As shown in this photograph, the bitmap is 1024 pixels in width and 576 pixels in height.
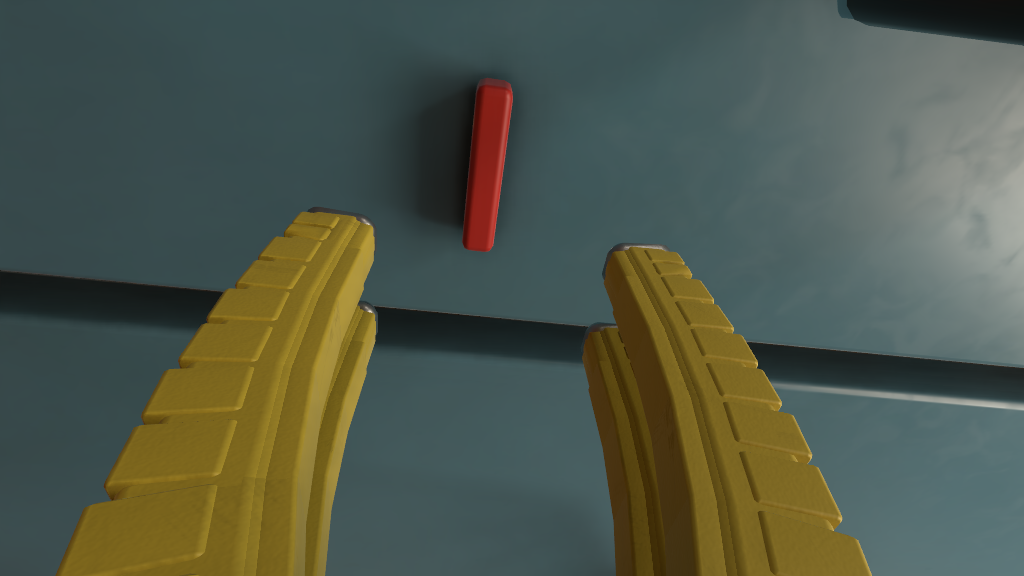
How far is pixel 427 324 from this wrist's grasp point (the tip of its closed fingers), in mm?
196

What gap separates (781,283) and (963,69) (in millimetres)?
128

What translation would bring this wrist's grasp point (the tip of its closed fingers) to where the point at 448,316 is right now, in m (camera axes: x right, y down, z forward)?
(-0.039, 0.018, 0.199)

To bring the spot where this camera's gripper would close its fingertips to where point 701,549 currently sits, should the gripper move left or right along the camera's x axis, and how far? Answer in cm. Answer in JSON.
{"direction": "right", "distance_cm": 3.3}

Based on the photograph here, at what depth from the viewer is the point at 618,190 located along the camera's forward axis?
0.252 meters

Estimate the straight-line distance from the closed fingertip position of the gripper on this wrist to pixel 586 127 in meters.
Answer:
0.127

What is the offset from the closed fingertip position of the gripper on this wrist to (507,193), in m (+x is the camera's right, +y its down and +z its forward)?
(0.005, -0.053, 0.105)

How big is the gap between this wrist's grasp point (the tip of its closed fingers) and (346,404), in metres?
0.051

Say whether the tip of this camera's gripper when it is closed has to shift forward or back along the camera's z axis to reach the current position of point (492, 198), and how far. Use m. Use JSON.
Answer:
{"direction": "forward", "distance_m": 0.079}

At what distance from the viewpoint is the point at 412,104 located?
0.226 meters

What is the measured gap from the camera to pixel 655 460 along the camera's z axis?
3.58 inches

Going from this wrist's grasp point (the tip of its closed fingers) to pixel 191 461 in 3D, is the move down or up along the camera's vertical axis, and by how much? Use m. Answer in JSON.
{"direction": "down", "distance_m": 0.020}

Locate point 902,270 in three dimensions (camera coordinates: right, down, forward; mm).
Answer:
(233, -10, 285)

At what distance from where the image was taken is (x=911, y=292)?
294 mm

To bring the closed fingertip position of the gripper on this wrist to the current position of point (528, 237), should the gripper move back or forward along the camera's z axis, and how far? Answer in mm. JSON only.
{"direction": "forward", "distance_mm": 119}

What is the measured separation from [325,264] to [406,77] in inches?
5.63

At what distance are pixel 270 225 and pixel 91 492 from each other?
0.306 m

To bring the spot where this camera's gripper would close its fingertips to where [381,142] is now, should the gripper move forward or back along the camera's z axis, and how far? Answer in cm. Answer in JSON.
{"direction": "forward", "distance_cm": 8.8}

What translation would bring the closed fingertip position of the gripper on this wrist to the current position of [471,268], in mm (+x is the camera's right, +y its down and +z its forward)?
(-16, -14, 129)

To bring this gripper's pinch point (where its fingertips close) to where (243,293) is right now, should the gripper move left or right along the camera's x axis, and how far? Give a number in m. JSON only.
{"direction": "left", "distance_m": 0.046}
